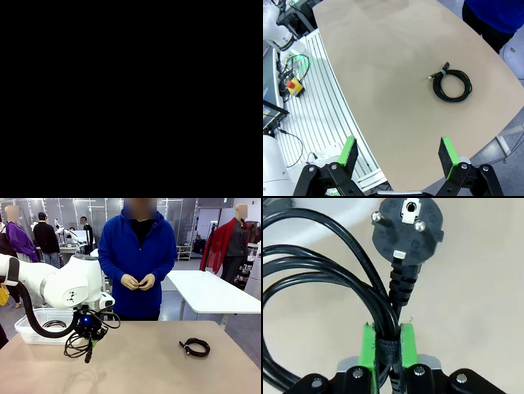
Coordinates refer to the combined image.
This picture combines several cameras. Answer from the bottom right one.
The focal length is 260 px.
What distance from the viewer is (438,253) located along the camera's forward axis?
1.109 ft

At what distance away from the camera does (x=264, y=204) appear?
1.049 feet

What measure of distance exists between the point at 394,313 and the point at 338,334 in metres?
0.266

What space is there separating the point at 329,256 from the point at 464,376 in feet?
0.975

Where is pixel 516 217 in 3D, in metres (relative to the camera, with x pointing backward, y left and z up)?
(-0.307, -0.162, 0.101)

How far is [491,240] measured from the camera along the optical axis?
32.2 centimetres

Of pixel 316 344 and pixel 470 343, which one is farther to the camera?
pixel 316 344

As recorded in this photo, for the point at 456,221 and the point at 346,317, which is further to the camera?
the point at 346,317

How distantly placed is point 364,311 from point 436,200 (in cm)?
18.7

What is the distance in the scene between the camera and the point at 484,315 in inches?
13.83

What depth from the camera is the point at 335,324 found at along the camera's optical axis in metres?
0.392

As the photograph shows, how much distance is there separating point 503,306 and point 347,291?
0.222 meters

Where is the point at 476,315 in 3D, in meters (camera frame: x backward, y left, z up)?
(-0.353, -0.115, -0.028)

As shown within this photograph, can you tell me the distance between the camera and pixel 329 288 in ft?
1.238

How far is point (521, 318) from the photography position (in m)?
0.344

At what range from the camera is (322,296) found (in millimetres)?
383

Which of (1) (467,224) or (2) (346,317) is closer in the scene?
(1) (467,224)
